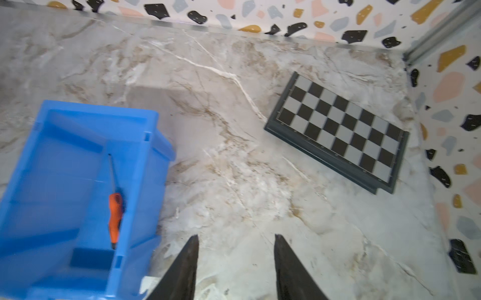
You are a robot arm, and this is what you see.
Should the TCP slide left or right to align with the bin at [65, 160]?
left

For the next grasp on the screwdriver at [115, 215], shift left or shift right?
left

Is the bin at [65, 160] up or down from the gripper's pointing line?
down

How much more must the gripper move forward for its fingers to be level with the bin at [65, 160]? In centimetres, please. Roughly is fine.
16

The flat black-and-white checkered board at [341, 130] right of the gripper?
yes

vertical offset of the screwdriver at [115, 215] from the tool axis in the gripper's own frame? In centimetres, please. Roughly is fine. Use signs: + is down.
13

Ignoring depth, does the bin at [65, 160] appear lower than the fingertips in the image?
no

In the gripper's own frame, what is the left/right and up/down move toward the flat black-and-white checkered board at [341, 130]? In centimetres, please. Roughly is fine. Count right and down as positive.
[20, 3]

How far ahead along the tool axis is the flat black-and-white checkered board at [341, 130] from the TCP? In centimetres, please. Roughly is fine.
23

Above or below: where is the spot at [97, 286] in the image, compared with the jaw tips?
below

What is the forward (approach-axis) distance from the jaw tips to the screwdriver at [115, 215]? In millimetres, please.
140

